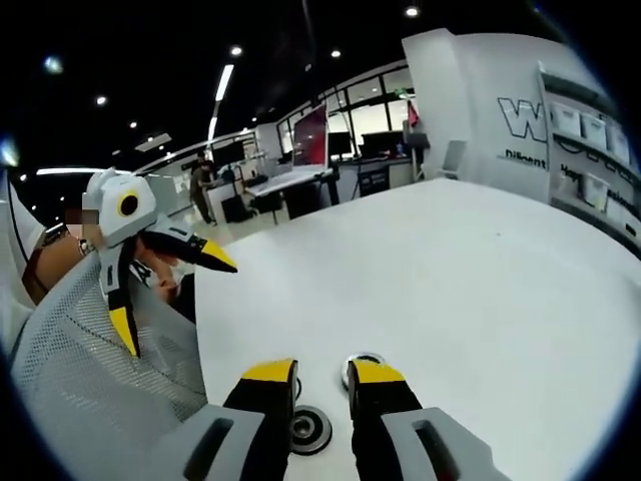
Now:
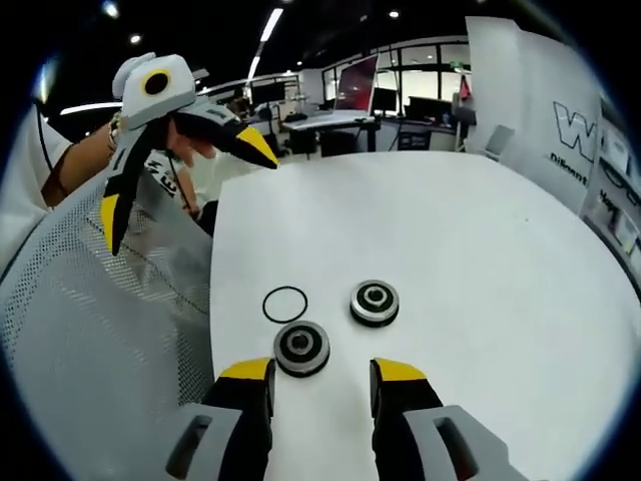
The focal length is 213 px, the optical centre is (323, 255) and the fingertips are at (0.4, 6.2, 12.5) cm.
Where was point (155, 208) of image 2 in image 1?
[135, 300]
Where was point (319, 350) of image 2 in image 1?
[321, 431]
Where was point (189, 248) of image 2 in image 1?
[174, 334]
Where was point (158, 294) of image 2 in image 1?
[154, 382]
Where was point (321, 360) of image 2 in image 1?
[324, 439]
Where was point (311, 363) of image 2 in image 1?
[315, 444]
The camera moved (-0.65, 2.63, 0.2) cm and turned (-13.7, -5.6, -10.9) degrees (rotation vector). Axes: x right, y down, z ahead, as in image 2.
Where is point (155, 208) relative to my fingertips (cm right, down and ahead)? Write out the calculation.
Match in image 1: (135, 300)
Lens distortion: too large to triangulate
Depth ≈ 20.2 cm
Right of the camera ≈ -21.1 cm
Down from the camera ≈ -5.9 cm
From the fingertips = (right, down, depth) − fingertips = (-21.1, -5.9, 20.2) − (0.4, 6.2, 12.5) = (-21.5, -12.1, 7.7) cm
Is that point where the fingertips would close? no
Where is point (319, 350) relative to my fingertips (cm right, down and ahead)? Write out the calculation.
Match in image 1: (321, 431)
Lens distortion: too large to triangulate
Depth ≈ 14.2 cm
Right of the camera ≈ -0.2 cm
Down from the camera ≈ 6.8 cm
From the fingertips = (right, down, depth) − fingertips = (-0.2, 6.8, 14.2) − (0.4, 6.2, 12.5) = (-0.6, 0.6, 1.7) cm
Is that point where the fingertips would close? no
